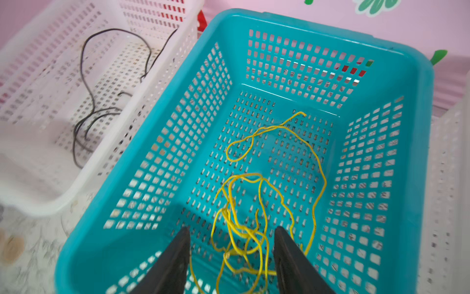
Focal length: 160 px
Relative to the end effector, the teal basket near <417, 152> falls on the right.
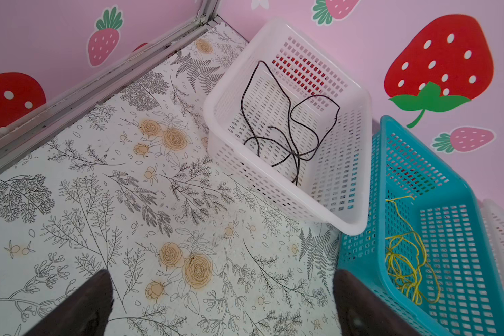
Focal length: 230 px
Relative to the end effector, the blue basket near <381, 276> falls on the right.
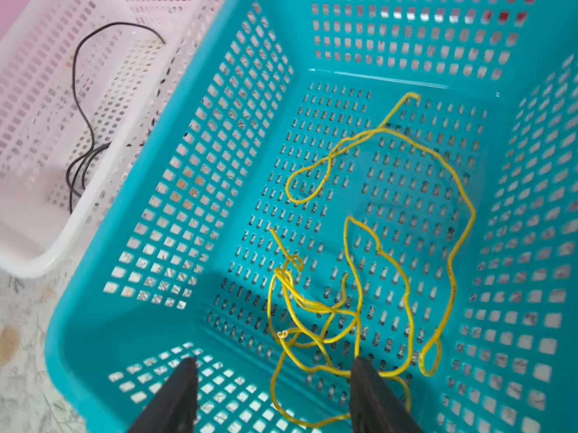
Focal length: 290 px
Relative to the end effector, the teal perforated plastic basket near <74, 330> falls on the left.
